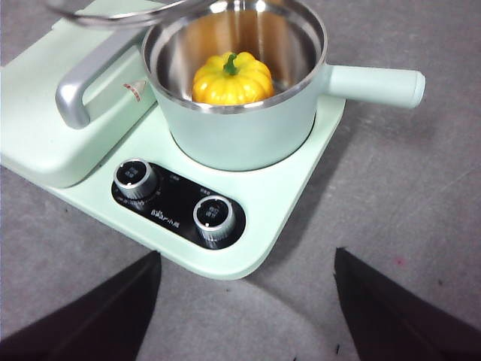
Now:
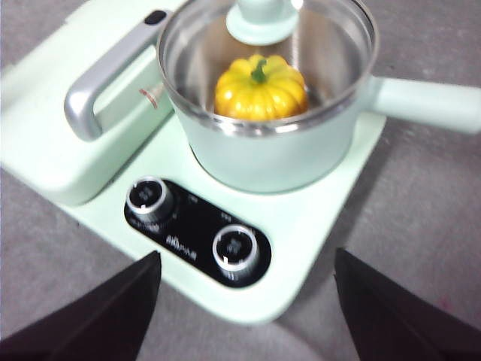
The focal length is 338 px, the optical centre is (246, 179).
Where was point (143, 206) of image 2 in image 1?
[129, 183]
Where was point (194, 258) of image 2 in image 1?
[176, 226]
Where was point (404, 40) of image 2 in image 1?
[361, 42]
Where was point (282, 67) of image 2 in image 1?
[251, 61]
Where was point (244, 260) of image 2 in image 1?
[222, 224]
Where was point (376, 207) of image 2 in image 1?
[339, 184]
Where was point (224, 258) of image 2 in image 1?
[204, 223]
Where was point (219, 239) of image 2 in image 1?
[199, 206]
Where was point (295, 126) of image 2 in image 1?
[262, 102]
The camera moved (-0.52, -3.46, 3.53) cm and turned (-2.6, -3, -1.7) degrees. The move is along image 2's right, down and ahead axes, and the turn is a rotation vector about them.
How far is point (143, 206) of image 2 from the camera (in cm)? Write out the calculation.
In image 1: (129, 183)
Lens distortion: small
Corrected for the turn = (129, 183) rotated by (2.6, 3, 1.7) degrees = (149, 165)
Parallax in y = 165 - 206 = -41 px
Pixels from centre = 165 - 179 = -14 px
Depth = (focal length · move down - pixels from centre · move ahead) / parallax = (338 · (-3.46) - (-14) · 3.53) / (-41) = (-1169.48 - (-49.42)) / (-41) = -1120.06 / (-41) = 27.3 cm
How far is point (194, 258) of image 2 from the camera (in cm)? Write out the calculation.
In image 1: (176, 226)
Lens distortion: small
Corrected for the turn = (176, 226) rotated by (2.6, 3, 1.7) degrees = (193, 208)
Parallax in y = 208 - 258 = -50 px
Pixels from centre = 208 - 179 = 29 px
Depth = (focal length · move down - pixels from centre · move ahead) / parallax = (338 · (-3.46) - 29 · 3.53) / (-50) = (-1169.48 - 102.37) / (-50) = -1271.85 / (-50) = 25.4 cm
